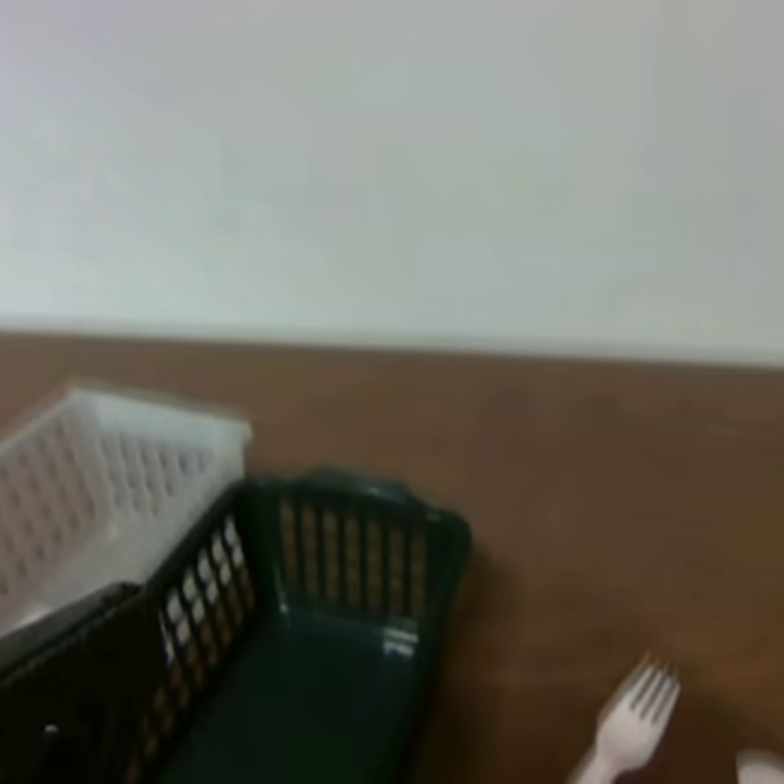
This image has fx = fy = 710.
**Question:** If the robot shifts sideways to the camera's right, does it go toward or away from the white basket located at x=53, y=521?
**Answer:** away from

**Question:** If this picture were projected onto a screen, which side would the white basket located at x=53, y=521 be on for the audience in front: left or right?
**Answer:** left

